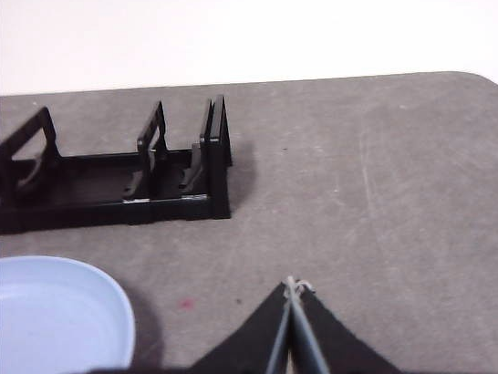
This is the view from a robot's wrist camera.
Input: what depth is the blue plate @ 51,314 at
Output: Approximately 28.1 centimeters
Input: how far left-right is the blue plate @ 51,314 relative to the hand
Output: Left 16.6 centimeters
